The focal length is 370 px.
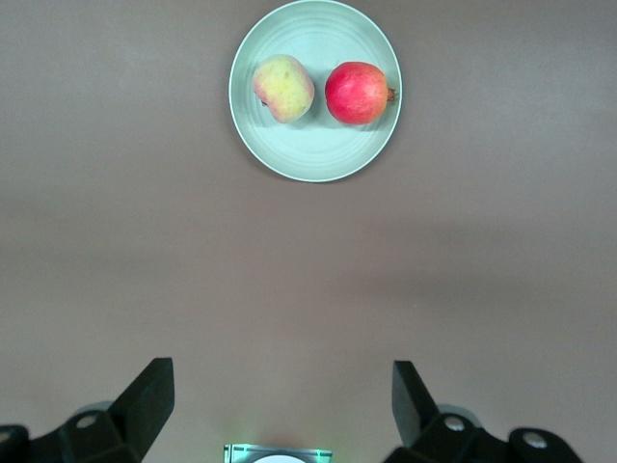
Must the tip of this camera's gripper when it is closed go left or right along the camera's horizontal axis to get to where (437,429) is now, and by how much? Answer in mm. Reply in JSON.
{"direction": "right", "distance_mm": 46}

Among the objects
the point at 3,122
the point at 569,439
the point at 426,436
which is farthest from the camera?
the point at 569,439

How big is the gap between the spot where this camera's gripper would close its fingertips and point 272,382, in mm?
509

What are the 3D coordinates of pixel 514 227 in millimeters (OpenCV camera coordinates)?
(306, -9, 558)

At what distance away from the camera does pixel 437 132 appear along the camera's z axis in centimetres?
52.2

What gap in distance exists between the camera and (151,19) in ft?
1.58

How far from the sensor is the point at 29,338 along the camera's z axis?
60.5 centimetres

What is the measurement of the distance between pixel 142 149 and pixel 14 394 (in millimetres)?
489

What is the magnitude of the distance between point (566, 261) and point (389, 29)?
43.6cm

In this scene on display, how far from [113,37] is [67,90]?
0.317ft

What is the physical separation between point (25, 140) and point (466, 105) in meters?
0.62

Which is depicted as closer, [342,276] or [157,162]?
[157,162]

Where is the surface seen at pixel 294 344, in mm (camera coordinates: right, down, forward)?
(-27, 183, 611)

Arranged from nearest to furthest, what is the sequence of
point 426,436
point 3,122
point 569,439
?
point 426,436 → point 3,122 → point 569,439

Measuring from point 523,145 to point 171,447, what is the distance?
2.523ft

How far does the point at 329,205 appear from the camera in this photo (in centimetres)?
54.9

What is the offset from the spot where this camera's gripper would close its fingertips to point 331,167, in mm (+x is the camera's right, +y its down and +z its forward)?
(39, -151, 357)

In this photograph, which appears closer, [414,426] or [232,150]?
[414,426]

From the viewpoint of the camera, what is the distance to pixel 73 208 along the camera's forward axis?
0.55 meters

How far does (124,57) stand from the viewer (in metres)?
0.49

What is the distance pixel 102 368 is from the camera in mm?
622

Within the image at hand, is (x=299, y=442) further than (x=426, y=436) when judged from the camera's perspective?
Yes

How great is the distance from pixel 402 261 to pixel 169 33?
1.497 ft

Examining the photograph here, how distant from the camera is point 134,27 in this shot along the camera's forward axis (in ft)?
1.59

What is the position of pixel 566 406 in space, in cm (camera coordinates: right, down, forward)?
(44.7, 30.4, 64.7)

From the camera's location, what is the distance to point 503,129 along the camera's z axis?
52.1 centimetres

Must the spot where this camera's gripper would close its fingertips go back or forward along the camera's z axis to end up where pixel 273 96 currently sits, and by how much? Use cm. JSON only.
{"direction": "forward", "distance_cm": 28.0}
